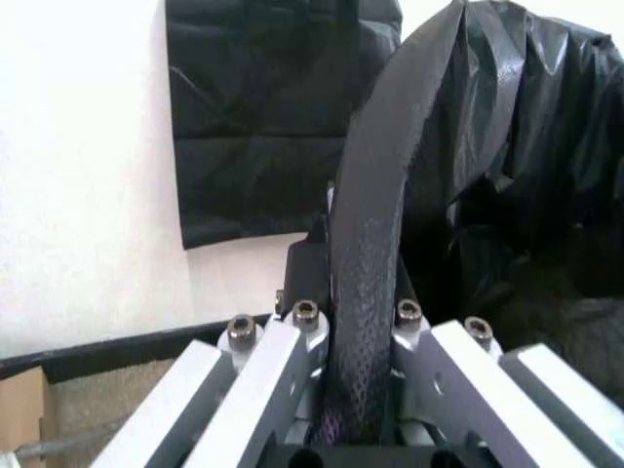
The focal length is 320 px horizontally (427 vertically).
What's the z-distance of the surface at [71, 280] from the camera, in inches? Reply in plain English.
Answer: The surface at [71, 280] appears at a camera distance of 17.4 inches.
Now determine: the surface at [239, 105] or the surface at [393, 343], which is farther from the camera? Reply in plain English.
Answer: Of the surface at [239, 105] and the surface at [393, 343], the more distant from the viewpoint is the surface at [239, 105].
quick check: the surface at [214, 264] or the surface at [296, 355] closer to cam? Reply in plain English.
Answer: The nearer to the camera, of the surface at [214, 264] and the surface at [296, 355], is the surface at [296, 355].
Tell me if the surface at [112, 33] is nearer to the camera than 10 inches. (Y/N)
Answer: N
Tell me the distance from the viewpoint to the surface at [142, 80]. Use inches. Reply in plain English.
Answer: The z-distance from the camera to the surface at [142, 80] is 14.3 inches.
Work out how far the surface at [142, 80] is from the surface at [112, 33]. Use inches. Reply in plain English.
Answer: distance from the surface at [142, 80] to the surface at [112, 33] is roughly 1.7 inches
